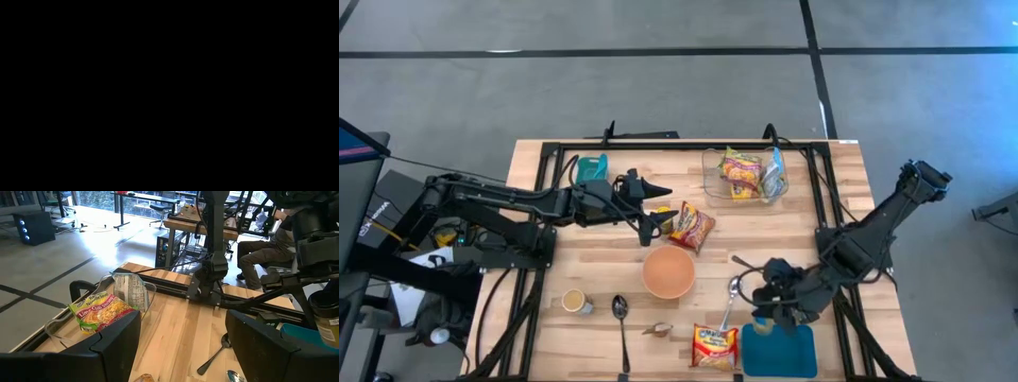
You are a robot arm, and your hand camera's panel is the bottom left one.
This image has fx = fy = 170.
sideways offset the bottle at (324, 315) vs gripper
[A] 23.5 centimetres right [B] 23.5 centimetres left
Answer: A
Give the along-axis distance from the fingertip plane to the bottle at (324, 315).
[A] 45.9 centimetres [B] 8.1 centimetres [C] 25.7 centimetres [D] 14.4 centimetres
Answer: D
